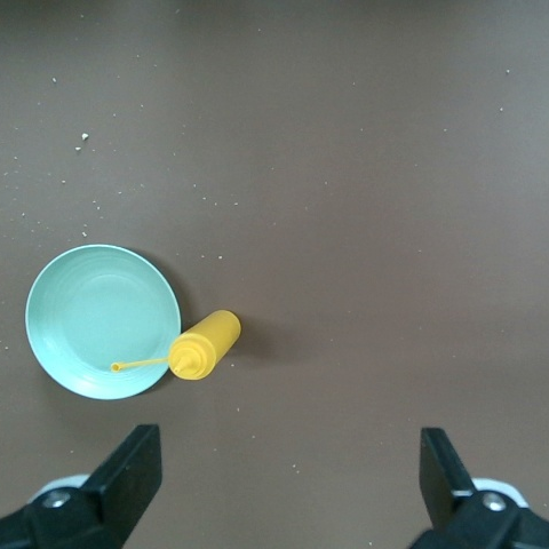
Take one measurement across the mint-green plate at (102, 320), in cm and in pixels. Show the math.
Actual size ≈ 19.8 cm
Edge pixels: (76, 392), (127, 249)
Apparent size = √((127 - 76)² + (392 - 249)²) = 152 px
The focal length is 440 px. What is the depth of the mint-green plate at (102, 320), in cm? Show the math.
Depth = focal length · actual size / apparent size = 440 · 19.8 / 152 = 57.3 cm
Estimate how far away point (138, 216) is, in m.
0.564
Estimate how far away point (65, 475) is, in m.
0.601
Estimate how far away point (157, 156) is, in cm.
55.6
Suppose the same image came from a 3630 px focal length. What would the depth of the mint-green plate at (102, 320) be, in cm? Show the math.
Depth = focal length · actual size / apparent size = 3630 · 19.8 / 152 = 472.9 cm
